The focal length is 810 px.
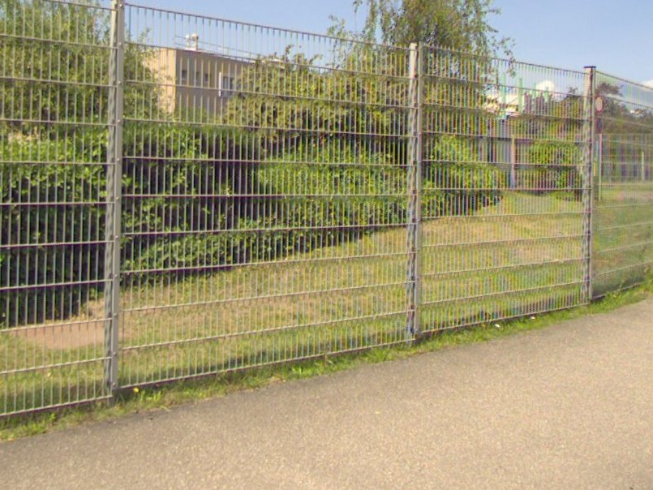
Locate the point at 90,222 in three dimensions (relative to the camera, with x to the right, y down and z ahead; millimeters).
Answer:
(-2024, -169, 6722)

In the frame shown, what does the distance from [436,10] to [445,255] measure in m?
14.7

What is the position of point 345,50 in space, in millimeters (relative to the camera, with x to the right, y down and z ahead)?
(574, -5753, 24924)

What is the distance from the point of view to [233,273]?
24.7 ft

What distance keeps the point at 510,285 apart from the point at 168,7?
16.5 ft

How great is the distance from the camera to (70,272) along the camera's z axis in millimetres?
6482

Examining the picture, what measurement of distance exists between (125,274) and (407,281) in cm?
280

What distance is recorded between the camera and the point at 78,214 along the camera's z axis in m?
6.59

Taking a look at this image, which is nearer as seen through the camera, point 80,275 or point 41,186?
point 41,186

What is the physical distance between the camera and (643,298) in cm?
822

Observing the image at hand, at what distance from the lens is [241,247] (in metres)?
7.95

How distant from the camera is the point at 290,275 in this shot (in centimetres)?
773

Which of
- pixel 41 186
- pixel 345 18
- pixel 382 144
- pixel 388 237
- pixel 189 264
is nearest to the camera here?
pixel 41 186

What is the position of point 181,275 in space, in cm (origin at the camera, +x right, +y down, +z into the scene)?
(-133, 28, 730)

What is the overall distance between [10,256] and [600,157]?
5.32 meters

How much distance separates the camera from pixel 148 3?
421 cm

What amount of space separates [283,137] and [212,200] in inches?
191

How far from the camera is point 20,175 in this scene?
600 cm

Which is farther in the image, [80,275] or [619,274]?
[619,274]

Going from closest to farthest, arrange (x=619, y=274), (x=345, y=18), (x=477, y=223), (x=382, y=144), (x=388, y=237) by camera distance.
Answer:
(x=619, y=274) → (x=388, y=237) → (x=477, y=223) → (x=382, y=144) → (x=345, y=18)

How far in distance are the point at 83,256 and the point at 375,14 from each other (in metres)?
16.5

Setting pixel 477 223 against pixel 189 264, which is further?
pixel 477 223

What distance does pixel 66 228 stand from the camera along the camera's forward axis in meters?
6.44
